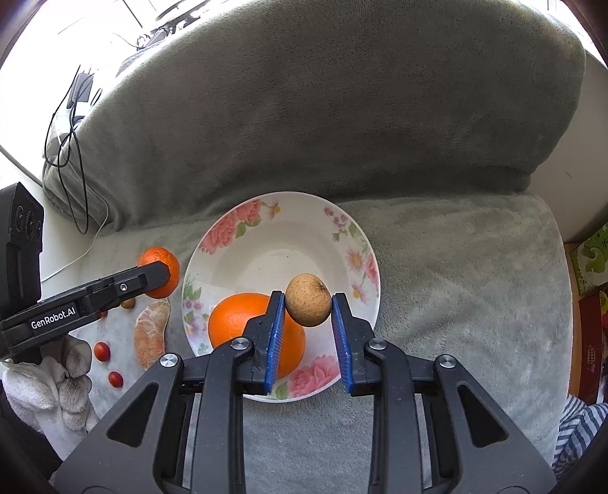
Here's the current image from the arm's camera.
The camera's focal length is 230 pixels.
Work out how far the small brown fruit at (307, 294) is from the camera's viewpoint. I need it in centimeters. 11.3
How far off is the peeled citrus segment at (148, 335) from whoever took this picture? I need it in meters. 0.206
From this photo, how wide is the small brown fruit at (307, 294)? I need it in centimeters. 2.3
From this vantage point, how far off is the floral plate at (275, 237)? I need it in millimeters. 221
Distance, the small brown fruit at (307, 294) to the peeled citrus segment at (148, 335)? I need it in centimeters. 21.8
